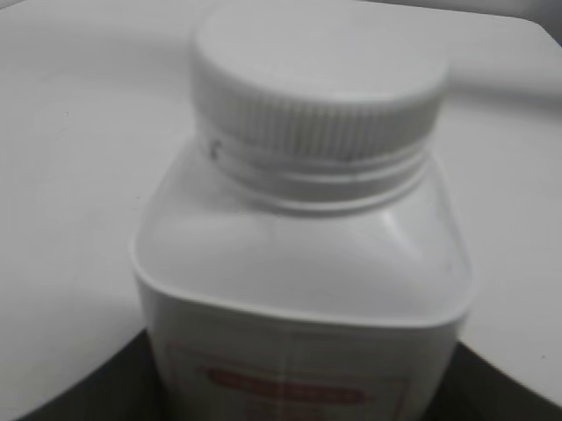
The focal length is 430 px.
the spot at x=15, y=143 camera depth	23cm.
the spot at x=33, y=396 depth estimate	13cm.
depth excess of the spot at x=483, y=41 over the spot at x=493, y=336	28cm.
